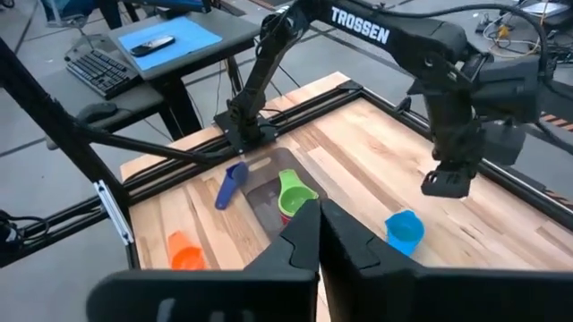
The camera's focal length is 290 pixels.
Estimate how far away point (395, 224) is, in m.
0.544
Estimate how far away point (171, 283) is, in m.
0.034
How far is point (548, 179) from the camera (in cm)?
155.5
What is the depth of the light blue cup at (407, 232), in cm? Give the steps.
Actual size ≈ 6.6 cm
Endpoints: (388, 219), (419, 241)
Size in the image = √((419 - 388)² + (241 - 219)²) = 38 px
Distance = focal length × actual size / size in the image = 290 × 6.6 / 38 = 50.4 cm
